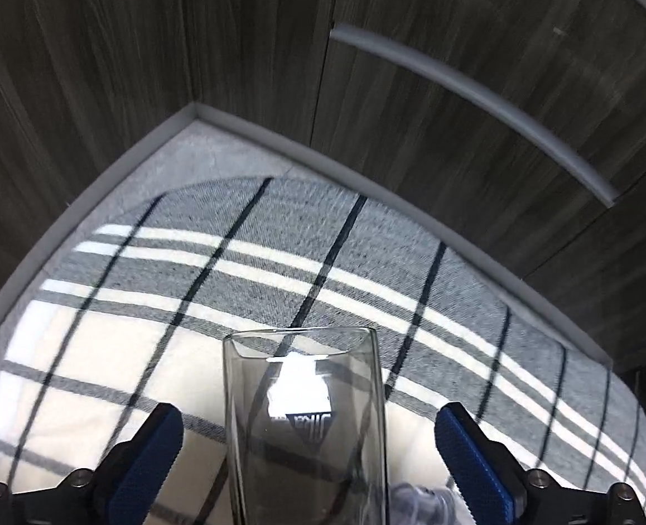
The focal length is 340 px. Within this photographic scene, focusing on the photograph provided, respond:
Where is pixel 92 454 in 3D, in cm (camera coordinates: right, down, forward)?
(-12.5, 9.8, 13.2)

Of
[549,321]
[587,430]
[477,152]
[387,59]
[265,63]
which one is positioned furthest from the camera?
[549,321]

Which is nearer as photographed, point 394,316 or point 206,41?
point 394,316

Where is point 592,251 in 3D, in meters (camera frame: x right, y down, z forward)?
(0.540, -0.045, 0.536)

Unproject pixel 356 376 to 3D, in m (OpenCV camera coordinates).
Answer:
(0.013, 0.044, 0.127)

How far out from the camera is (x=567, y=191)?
497mm

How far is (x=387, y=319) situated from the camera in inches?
7.79

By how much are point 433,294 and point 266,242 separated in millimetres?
110

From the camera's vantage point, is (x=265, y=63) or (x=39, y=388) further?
(x=265, y=63)

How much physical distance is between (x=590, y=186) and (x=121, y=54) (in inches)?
36.94

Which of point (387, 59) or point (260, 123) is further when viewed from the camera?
point (260, 123)

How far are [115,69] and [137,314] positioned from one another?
682mm

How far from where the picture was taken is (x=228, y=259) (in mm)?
202

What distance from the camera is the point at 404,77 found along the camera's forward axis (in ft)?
1.758

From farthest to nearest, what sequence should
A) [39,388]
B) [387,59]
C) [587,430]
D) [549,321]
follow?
[549,321] → [387,59] → [587,430] → [39,388]

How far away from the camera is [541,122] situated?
44.8 centimetres

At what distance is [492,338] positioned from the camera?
0.662 ft

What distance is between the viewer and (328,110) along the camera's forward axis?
68.1cm

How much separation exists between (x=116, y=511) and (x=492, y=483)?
92mm

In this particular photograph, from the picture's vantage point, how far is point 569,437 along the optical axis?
0.569ft

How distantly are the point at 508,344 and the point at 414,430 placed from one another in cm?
9.0

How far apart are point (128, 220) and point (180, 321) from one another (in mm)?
87

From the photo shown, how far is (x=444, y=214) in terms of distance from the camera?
2.379ft
